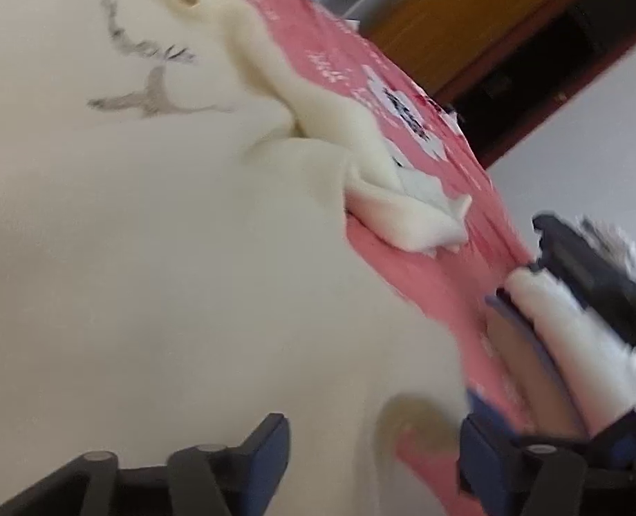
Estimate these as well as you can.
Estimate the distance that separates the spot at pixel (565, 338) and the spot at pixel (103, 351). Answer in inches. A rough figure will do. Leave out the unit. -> 15
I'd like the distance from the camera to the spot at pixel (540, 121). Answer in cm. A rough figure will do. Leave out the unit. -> 218
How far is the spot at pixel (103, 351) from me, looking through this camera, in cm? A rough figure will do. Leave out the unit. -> 15
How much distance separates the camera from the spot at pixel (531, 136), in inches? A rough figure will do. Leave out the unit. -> 86
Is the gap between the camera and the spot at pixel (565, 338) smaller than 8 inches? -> No.
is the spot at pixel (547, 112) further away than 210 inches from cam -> No.
